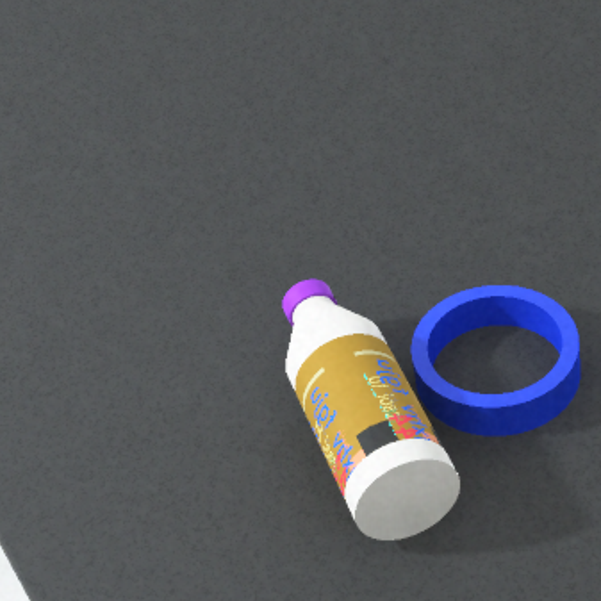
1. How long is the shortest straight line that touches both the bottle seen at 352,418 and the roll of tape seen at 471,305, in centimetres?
1.0 centimeters
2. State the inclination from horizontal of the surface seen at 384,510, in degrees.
90 degrees
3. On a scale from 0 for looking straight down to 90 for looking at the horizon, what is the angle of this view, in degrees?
46 degrees
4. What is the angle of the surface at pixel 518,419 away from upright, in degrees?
0 degrees
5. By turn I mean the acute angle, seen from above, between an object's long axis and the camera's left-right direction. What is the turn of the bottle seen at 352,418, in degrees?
71 degrees
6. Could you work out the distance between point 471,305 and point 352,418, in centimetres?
13.3 centimeters
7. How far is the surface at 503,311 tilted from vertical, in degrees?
0 degrees
